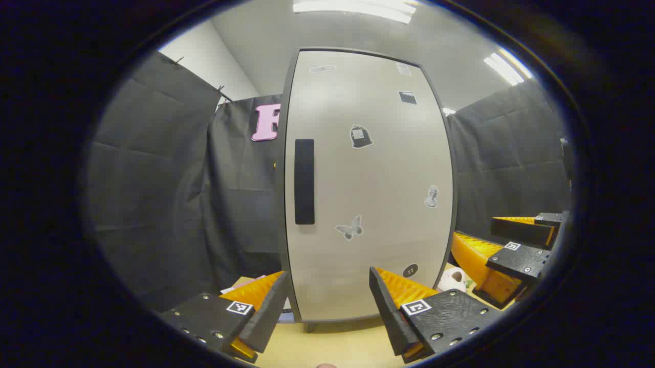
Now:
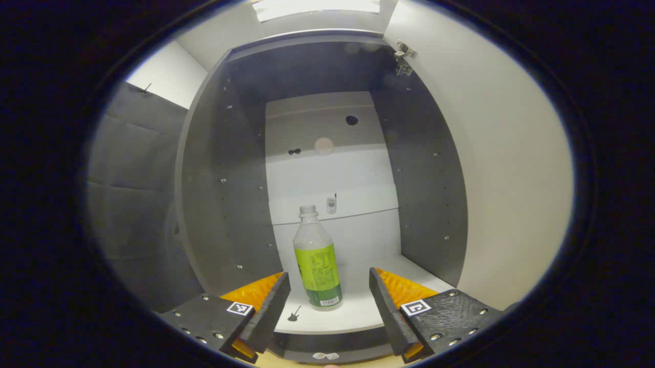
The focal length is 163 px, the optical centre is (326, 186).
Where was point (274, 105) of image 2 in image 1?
hidden
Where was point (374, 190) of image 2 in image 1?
hidden
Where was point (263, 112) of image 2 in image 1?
hidden
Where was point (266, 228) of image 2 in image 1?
hidden
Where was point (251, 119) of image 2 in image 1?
hidden
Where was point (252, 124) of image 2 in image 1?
hidden
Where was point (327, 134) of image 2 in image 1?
hidden
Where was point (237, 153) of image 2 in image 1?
hidden
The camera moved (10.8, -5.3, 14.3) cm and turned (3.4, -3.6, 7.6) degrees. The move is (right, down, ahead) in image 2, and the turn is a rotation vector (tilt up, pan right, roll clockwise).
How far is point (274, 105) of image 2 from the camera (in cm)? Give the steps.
Match in image 1: hidden, so can't triangulate
Depth ~ 49.9 cm
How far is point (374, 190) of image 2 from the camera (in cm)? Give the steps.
Match in image 1: hidden, so can't triangulate
Depth ~ 45.7 cm
